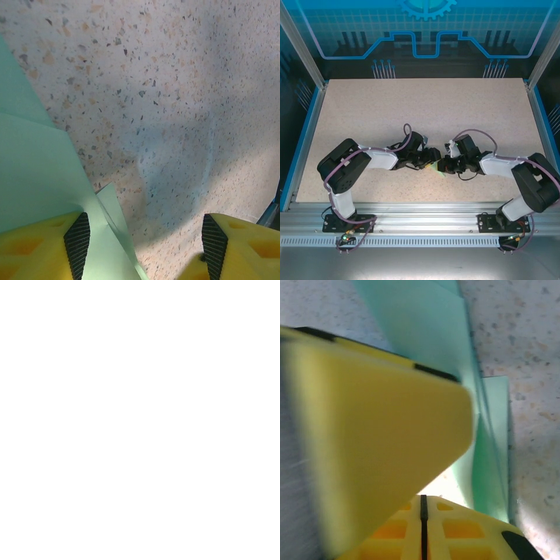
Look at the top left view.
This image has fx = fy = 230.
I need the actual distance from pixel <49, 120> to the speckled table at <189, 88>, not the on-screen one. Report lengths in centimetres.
about 9.0 centimetres
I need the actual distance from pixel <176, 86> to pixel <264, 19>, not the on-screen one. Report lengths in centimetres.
about 15.0 centimetres
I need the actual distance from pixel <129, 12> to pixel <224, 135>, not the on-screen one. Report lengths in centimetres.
about 14.1 centimetres
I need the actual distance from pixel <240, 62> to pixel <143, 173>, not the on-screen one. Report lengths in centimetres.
about 13.5 centimetres
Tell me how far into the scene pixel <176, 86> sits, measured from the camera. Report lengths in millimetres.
about 129 millimetres
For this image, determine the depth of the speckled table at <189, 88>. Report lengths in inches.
about 5.5 inches
